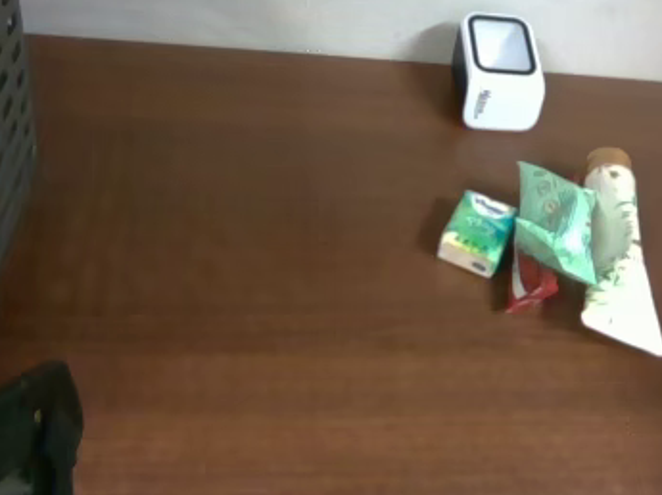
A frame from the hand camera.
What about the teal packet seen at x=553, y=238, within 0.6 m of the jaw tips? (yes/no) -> yes
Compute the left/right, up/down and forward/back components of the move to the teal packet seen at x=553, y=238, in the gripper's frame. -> right by 0.132 m, down by 0.200 m and forward by 0.359 m
